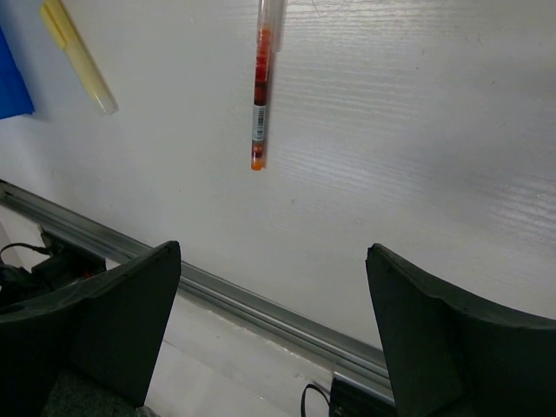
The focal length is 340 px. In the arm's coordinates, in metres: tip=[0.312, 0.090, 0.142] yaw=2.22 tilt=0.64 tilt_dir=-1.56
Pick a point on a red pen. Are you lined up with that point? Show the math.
Red pen: pixel (267, 21)
Where the gripper would land if lowered straight down: (371, 158)
Error right in the image ≈ -0.083 m
Error up in the image ≈ 0.087 m
Image right, in the arm's axes = (cos(yaw), sin(yaw)) = (cos(2.22), sin(2.22)) = (-0.605, 0.797)
Image up, in the arm's axes = (-sin(yaw), cos(yaw)) = (-0.797, -0.605)
Move = error right × image right + error up × image up = -0.083 × (-0.605, 0.797) + 0.087 × (-0.797, -0.605) = (-0.019, -0.119) m
Target = tip + move = (0.312, 0.090) + (-0.019, -0.119) = (0.293, -0.029) m
Length of the move = √((-0.019)² + (-0.119)²) = 0.121 m
Lined up (within 0.02 m)? 0.121 ≥ 0.02, so no
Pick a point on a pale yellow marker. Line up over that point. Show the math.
Pale yellow marker: pixel (55, 16)
Where the gripper would land if lowered straight down: (371, 158)
Error right in the image ≈ -0.329 m
Error up in the image ≈ 0.092 m
Image right, in the arm's axes = (cos(yaw), sin(yaw)) = (cos(2.22), sin(2.22)) = (-0.605, 0.797)
Image up, in the arm's axes = (-sin(yaw), cos(yaw)) = (-0.797, -0.605)
Move = error right × image right + error up × image up = -0.329 × (-0.605, 0.797) + 0.092 × (-0.797, -0.605) = (0.126, -0.318) m
Target = tip + move = (0.312, 0.090) + (0.126, -0.318) = (0.438, -0.228) m
Length of the move = √(0.126² + (-0.318)²) = 0.342 m
Already lined up (within 0.02 m)? 0.342 ≥ 0.02, so no
